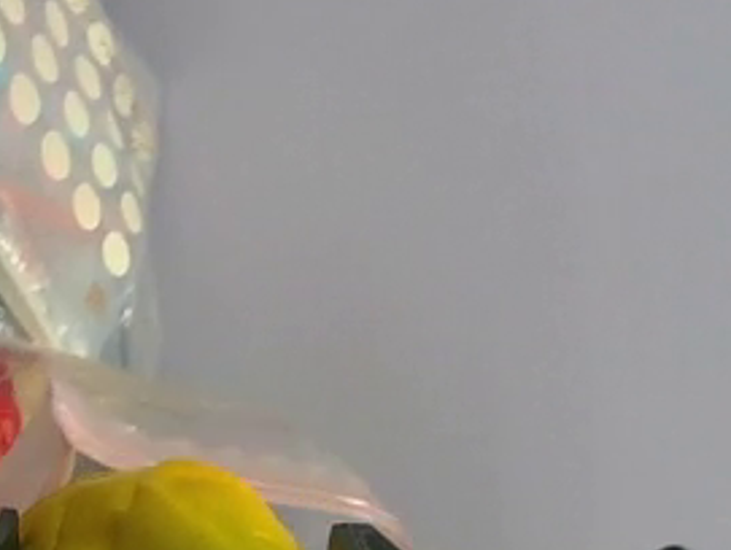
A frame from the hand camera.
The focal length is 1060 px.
Depth to the surface at (x=203, y=359), please. Answer in centimeters. Return JSON.

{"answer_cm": 81.3}

Give me the range from the camera to the surface at (x=141, y=111). Answer in centimeters. Return JSON.

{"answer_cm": 79.4}

whats closer to the camera the surface at (x=63, y=292) or the surface at (x=203, y=548)
Return JSON.

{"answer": "surface at (x=203, y=548)"}

what depth is the surface at (x=203, y=521) at
Answer in centimeters. Return JSON.

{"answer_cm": 12.7}

Quick check: how far is the surface at (x=141, y=111) from the surface at (x=203, y=548) (centimeters)? Return JSON.

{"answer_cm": 70.4}

What's the depth of the surface at (x=683, y=41) in this frame (centimeters)? Return JSON.

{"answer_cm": 77.4}

Tell me the distance between the camera and the surface at (x=492, y=49). Answer in centimeters. Return JSON.

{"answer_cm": 80.2}

